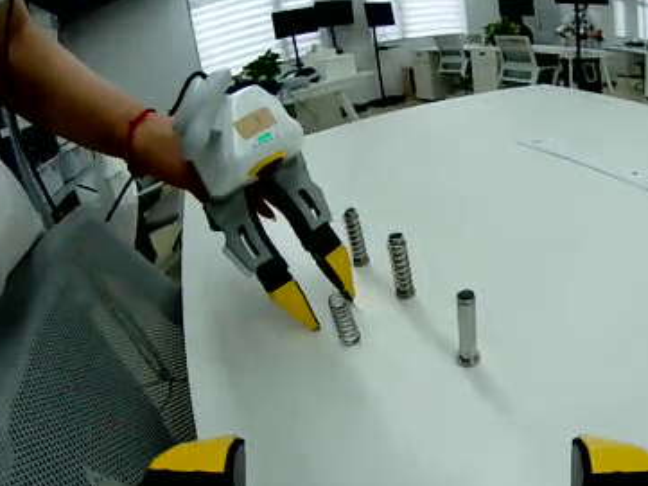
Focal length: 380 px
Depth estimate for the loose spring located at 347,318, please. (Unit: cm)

roughly 28.0 centimeters

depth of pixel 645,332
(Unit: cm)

roughly 19.9 centimeters

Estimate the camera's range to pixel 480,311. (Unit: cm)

roughly 27.7 centimeters

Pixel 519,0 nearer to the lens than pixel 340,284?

nope

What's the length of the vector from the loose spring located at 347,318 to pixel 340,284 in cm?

roughly 4.5 centimeters

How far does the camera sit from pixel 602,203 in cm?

roughly 36.4 centimeters

